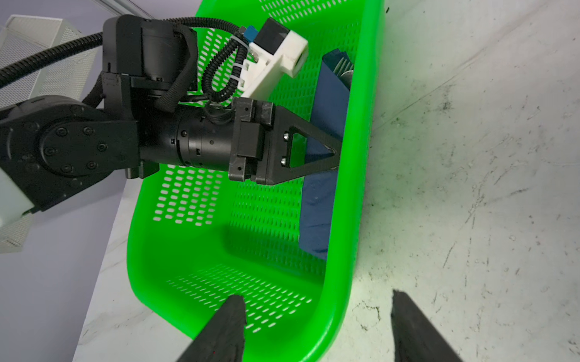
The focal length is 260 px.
Is the surface at column 457, row 360 nearer to the point the photo was taken from than the surface at column 204, row 302? Write 1 for yes and 0 for no.
1
Report the depth value at the surface at column 85, row 2. Use mm. No need to be exact. Answer in a sentence.
From the lens, the surface at column 85, row 2 is about 562 millimetres away.
In the actual world, the surface at column 456, row 80 is how far from the surface at column 150, row 225 in mm? No need to be exact. Answer in a sentence.
The vector from the surface at column 456, row 80 to the surface at column 150, row 225 has a length of 347 millimetres.
Of the surface at column 433, row 351 and the surface at column 509, row 29, which sits deeper in the scene? Answer in a sentence.
Given the surface at column 433, row 351 and the surface at column 509, row 29, the farther one from the lens is the surface at column 509, row 29.
distance from the surface at column 457, row 360 to the surface at column 509, row 29 in mm? No need to be exact. Answer in a sentence.
A string stretched from the surface at column 457, row 360 to the surface at column 509, row 29 would measure 264 millimetres.
At what distance from the camera does the surface at column 456, row 80 appear in mm? No need to be exact. Answer in a sentence.
The surface at column 456, row 80 is at a depth of 221 millimetres.
